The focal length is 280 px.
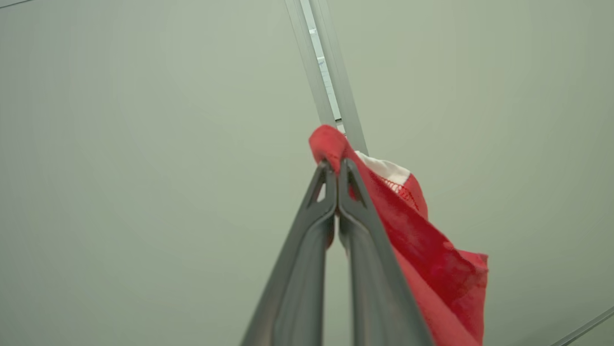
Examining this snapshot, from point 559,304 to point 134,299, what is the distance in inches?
41.21

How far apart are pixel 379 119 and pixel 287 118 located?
0.204 meters

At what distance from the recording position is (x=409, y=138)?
23.79 inches

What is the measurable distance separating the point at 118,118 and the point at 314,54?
0.410 meters

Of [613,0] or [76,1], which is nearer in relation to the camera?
[76,1]

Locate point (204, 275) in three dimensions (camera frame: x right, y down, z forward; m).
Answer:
(-0.208, 0.209, 0.584)

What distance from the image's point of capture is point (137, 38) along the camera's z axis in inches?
20.73

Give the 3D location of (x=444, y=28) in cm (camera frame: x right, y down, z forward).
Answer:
(32.0, -33.6, 58.8)

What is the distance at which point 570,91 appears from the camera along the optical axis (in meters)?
0.646

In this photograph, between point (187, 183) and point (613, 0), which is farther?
point (613, 0)

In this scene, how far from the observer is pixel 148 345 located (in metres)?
0.584

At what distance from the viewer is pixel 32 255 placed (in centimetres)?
54.3

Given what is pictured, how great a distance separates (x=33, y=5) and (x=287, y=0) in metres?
0.487

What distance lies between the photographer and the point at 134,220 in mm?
560

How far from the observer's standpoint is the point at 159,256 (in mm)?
571

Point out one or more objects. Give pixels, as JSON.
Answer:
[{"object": "garment", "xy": [437, 262]}]

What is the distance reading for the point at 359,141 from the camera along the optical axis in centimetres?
58.3
